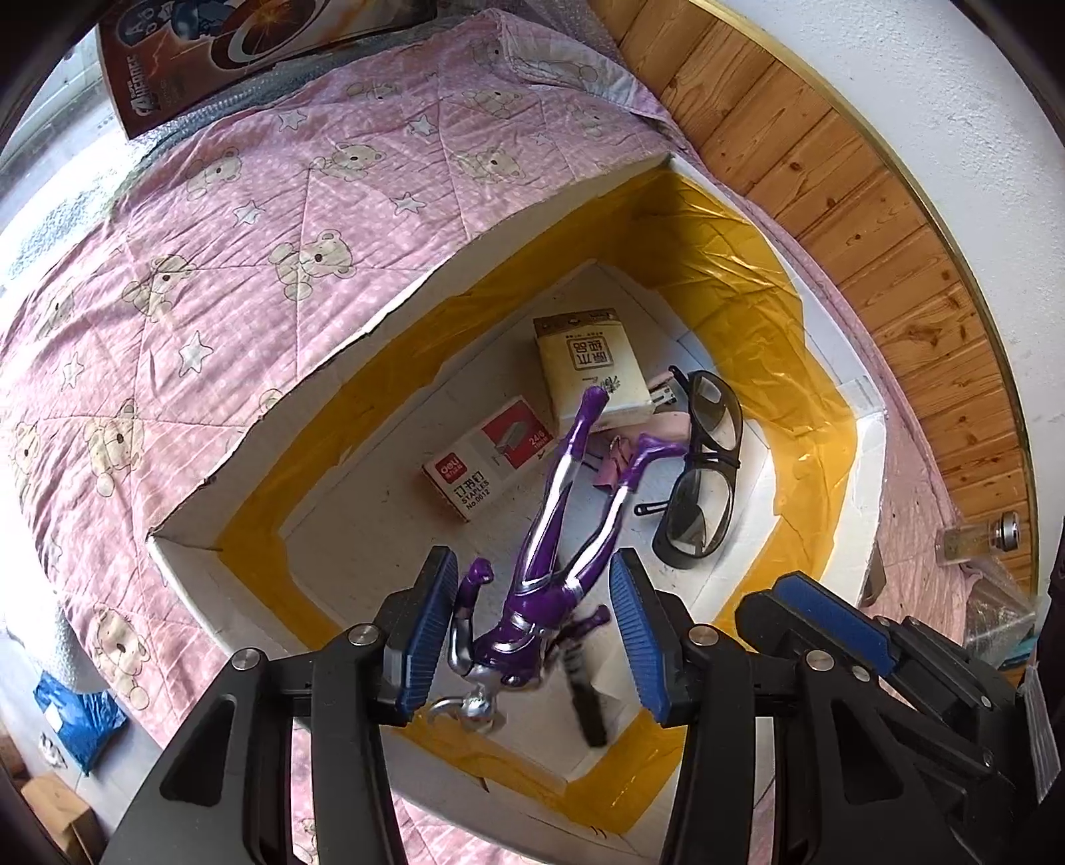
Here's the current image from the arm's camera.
Query: check: width of the staples located at (490, 460) < 2in?
Result: yes
Query: depth check: the box located at (400, 313) vs the quilt located at (200, 300), which is farther
Result: the quilt
Query: How much is the distance from the staples located at (490, 460) to the quilt located at (200, 300) (inches)?
Result: ~8.9in
